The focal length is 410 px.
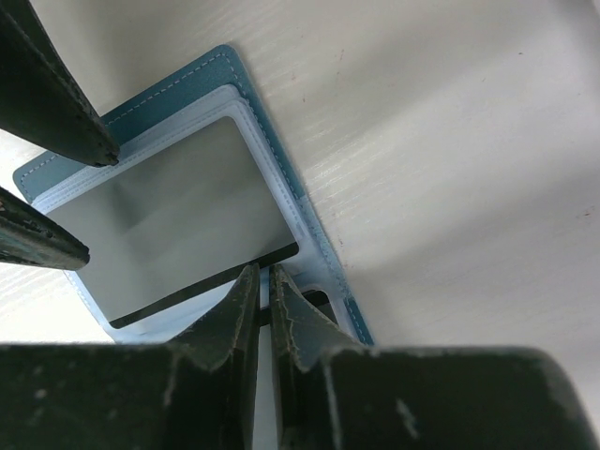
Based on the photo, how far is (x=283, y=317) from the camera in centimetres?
9.4

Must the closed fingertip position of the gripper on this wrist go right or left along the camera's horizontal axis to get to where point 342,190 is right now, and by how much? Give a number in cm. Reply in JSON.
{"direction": "right", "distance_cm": 2.8}

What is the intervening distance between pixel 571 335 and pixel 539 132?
7.2 centimetres

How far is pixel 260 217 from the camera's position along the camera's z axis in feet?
0.476

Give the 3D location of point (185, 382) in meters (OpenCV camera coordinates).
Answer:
(-0.010, 0.013, 0.033)

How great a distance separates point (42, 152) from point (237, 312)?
0.393 ft

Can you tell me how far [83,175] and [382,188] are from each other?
111 mm

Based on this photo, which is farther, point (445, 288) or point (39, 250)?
point (445, 288)

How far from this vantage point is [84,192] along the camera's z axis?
5.88 inches

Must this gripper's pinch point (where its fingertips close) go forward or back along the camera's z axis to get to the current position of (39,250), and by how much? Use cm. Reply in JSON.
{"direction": "back", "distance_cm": 4.4}

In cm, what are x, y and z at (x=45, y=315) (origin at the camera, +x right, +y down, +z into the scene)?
(-11.7, 4.2, 17.7)

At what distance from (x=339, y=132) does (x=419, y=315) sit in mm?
73

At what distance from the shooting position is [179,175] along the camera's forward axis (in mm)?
144

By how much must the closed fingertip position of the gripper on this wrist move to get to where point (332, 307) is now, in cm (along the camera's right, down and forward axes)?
(2.5, 1.3, 0.3)

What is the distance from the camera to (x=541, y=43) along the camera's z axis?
0.127 metres

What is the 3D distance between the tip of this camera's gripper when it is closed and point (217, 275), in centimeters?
1.8

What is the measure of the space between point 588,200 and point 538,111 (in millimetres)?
33

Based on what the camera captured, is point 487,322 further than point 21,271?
No

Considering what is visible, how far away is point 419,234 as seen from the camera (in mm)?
146

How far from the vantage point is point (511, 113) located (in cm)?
13.3

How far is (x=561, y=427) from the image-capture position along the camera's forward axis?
0.105 ft

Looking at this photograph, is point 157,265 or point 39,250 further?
point 157,265

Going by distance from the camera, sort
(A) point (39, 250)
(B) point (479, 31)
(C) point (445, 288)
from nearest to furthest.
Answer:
(A) point (39, 250), (B) point (479, 31), (C) point (445, 288)

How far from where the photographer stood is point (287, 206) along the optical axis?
14.3 centimetres

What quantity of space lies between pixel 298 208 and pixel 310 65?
49mm

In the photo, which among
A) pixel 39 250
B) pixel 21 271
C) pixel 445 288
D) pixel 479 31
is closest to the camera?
pixel 39 250

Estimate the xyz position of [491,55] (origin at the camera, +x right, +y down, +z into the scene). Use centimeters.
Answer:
(5.9, -5.2, 13.0)
